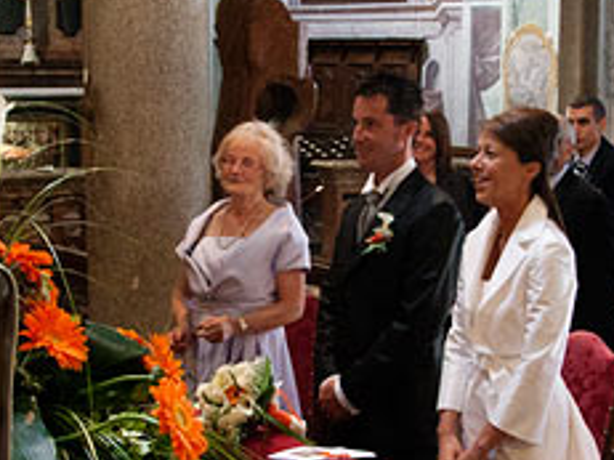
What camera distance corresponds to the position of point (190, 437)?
2.22 m

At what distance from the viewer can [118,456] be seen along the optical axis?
2.23m

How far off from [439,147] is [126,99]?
4.53ft

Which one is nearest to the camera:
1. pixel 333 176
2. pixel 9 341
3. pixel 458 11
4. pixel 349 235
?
pixel 9 341

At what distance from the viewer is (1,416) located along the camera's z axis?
1338 mm

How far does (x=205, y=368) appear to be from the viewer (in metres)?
5.00

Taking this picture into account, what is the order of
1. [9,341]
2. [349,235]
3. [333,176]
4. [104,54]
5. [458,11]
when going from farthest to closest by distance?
[458,11]
[333,176]
[104,54]
[349,235]
[9,341]

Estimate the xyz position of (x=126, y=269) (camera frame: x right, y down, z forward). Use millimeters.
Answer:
(-669, 148, 5855)

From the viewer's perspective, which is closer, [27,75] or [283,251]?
[283,251]

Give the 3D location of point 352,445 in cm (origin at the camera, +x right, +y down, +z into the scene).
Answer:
(13, 64, 469)

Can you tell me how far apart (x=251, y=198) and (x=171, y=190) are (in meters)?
1.00

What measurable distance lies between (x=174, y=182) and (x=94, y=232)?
0.54 m

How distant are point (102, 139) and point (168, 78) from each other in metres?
0.33

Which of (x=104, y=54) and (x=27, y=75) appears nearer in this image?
(x=104, y=54)

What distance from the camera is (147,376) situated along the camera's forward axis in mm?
2382

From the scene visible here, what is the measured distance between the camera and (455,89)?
12.6 meters

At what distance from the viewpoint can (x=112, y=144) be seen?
5.83 meters

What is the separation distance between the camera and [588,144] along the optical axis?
810 cm

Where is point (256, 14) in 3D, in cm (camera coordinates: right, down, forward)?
(-29, -124, 916)

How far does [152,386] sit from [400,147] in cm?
250

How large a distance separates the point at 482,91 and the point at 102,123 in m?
6.77

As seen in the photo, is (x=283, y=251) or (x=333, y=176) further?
(x=333, y=176)

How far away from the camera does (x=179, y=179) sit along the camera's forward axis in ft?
19.2
